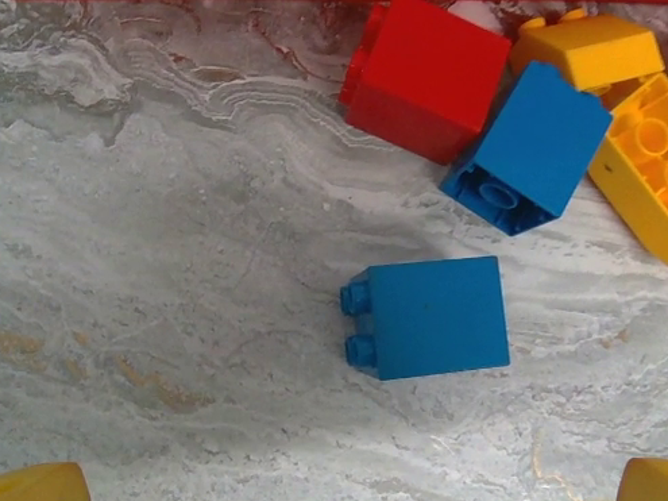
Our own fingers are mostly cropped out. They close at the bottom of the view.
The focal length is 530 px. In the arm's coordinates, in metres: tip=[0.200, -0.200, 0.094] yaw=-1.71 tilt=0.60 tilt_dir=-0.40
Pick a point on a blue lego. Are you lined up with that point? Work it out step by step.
Blue lego: at (517, 180)
Going straight down, the gripper lands at: (307, 432)
Gap right in the image ≈ 0.057 m
Gap up in the image ≈ 0.075 m
Image right, in the arm's axes = (cos(yaw), sin(yaw)) = (cos(-1.71), sin(-1.71)) = (-0.139, -0.990)
Image up, in the arm's axes = (-sin(yaw), cos(yaw)) = (0.990, -0.139)
Move = gap right · image right + gap up · image up = 0.057 · (-0.139, -0.990) + 0.075 · (0.990, -0.139) = (0.066, -0.067) m
Target = tip + move = (0.200, -0.200) + (0.066, -0.067) = (0.266, -0.267) m
Distance to move = √(0.066² + (-0.067)²) = 0.094 m
Lined up (within 0.02 m)? 0.094 ≥ 0.02, so no
